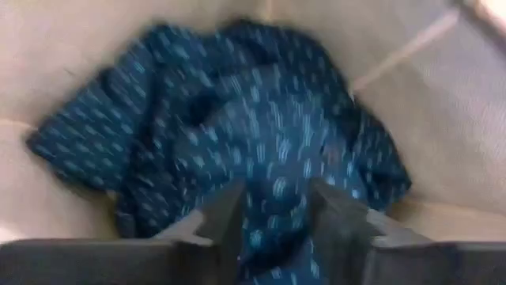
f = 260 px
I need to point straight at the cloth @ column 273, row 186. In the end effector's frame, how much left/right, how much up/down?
0.4 cm to the right, 4.2 cm down

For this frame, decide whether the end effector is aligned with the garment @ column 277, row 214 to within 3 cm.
No

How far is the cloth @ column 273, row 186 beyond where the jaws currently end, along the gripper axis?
~7.8 cm

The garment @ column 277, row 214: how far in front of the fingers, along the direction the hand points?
~7.2 cm

